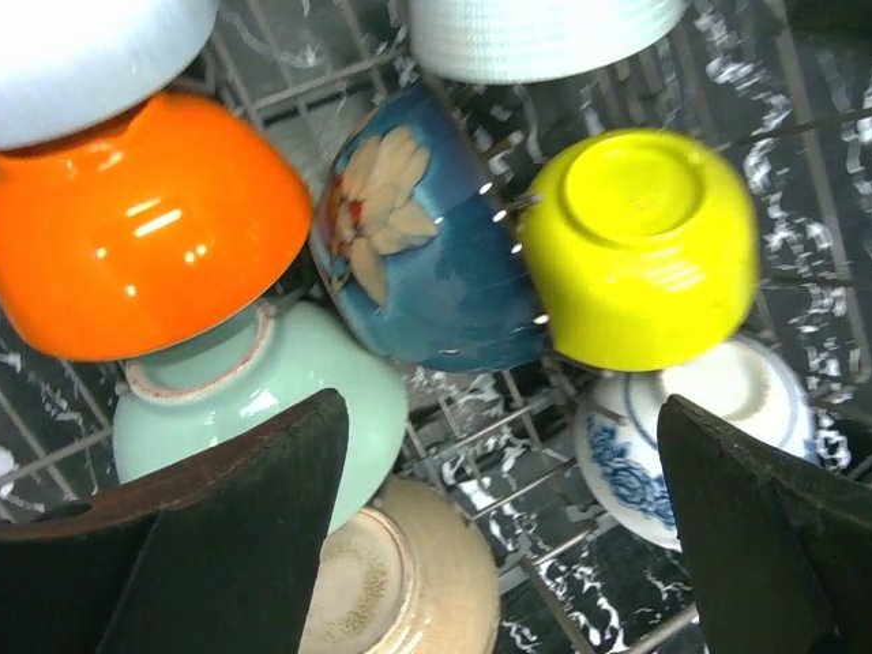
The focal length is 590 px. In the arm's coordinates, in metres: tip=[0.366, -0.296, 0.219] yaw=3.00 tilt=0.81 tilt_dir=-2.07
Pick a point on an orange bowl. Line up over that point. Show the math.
Orange bowl: pixel (145, 214)
Where the gripper would land: (435, 355)
Gap right in the picture ≈ -0.092 m
Gap up in the picture ≈ 0.050 m
Picture right, in the arm's axes = (cos(yaw), sin(yaw)) = (cos(3.00), sin(3.00)) = (-0.990, 0.141)
Picture up, in the arm's axes = (-sin(yaw), cos(yaw)) = (-0.141, -0.990)
Move = gap right × picture right + gap up × picture up = -0.092 × (-0.990, 0.141) + 0.050 × (-0.141, -0.990) = (0.084, -0.062) m
Target = tip + move = (0.366, -0.296) + (0.084, -0.062) = (0.450, -0.358) m
Distance to move = √(0.084² + (-0.062)²) = 0.104 m
Lined up already (within 0.02 m)? 0.104 ≥ 0.02, so no
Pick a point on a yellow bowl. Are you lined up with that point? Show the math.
Yellow bowl: pixel (638, 230)
Where the gripper would land: (435, 355)
Gap right in the picture ≈ 0.076 m
Gap up in the picture ≈ 0.046 m
Picture right, in the arm's axes = (cos(yaw), sin(yaw)) = (cos(3.00), sin(3.00)) = (-0.990, 0.141)
Picture up, in the arm's axes = (-sin(yaw), cos(yaw)) = (-0.141, -0.990)
Move = gap right × picture right + gap up × picture up = 0.076 × (-0.990, 0.141) + 0.046 × (-0.141, -0.990) = (-0.082, -0.035) m
Target = tip + move = (0.366, -0.296) + (-0.082, -0.035) = (0.284, -0.331) m
Distance to move = √((-0.082)² + (-0.035)²) = 0.089 m
Lined up (within 0.02 m)? 0.089 ≥ 0.02, so no
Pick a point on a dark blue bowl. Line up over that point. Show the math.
Dark blue bowl: pixel (421, 266)
Where the gripper would land: (435, 355)
Gap right in the picture ≈ -0.008 m
Gap up in the picture ≈ 0.033 m
Picture right, in the arm's axes = (cos(yaw), sin(yaw)) = (cos(3.00), sin(3.00)) = (-0.990, 0.141)
Picture up, in the arm's axes = (-sin(yaw), cos(yaw)) = (-0.141, -0.990)
Move = gap right × picture right + gap up × picture up = -0.008 × (-0.990, 0.141) + 0.033 × (-0.141, -0.990) = (0.003, -0.034) m
Target = tip + move = (0.366, -0.296) + (0.003, -0.034) = (0.369, -0.330) m
Distance to move = √(0.003² + (-0.034)²) = 0.034 m
Lined up already (within 0.02 m)? 0.034 ≥ 0.02, so no
